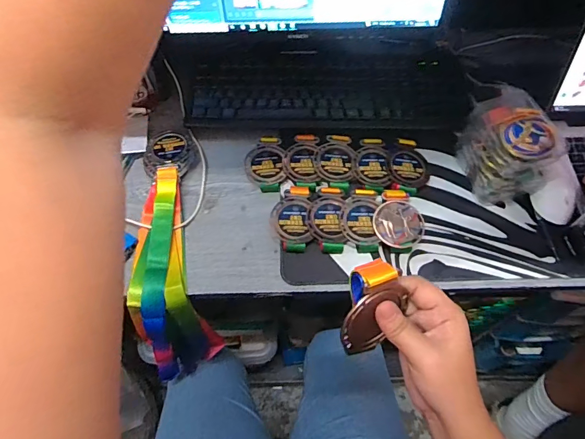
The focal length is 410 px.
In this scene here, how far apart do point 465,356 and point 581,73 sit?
48.7 centimetres

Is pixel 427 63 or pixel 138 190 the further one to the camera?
pixel 427 63

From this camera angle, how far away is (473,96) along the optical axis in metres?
0.68

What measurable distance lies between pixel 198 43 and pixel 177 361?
49.2 centimetres

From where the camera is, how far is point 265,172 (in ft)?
1.93

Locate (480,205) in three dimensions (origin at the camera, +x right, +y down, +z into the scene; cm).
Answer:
(26.0, -1.9, 57.3)

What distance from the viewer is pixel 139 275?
1.678 ft

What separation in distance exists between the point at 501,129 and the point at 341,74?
0.26m

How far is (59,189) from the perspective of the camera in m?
0.15

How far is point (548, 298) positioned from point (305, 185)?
470 millimetres

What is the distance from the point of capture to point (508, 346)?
946mm

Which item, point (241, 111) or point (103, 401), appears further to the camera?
point (241, 111)

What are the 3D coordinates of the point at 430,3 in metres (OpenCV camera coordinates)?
(0.194, -0.303, 0.582)

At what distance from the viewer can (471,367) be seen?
319 millimetres

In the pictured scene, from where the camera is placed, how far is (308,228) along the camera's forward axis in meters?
0.53

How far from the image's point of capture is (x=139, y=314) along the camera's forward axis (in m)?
0.52

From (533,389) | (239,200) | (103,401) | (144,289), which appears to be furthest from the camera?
(533,389)

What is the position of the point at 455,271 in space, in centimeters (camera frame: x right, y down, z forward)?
(20.6, 6.6, 52.2)

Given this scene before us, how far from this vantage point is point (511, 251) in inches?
20.95

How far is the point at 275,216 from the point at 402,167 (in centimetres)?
19.5

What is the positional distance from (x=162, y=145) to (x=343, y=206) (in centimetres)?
27.3

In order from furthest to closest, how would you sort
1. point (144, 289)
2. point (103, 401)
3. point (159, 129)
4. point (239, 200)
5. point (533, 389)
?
point (533, 389) → point (159, 129) → point (239, 200) → point (144, 289) → point (103, 401)
